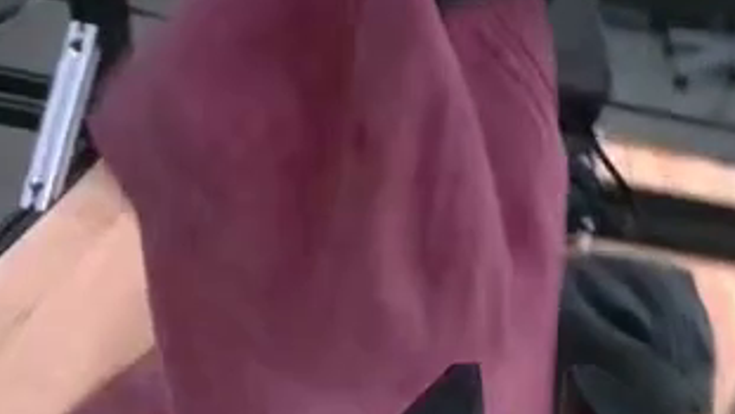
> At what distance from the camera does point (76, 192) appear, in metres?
Approximately 0.644 metres
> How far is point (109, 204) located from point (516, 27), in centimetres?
Approximately 50.1 centimetres
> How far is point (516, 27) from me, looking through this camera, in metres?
Approximately 0.198 metres
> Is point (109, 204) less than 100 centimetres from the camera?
Yes
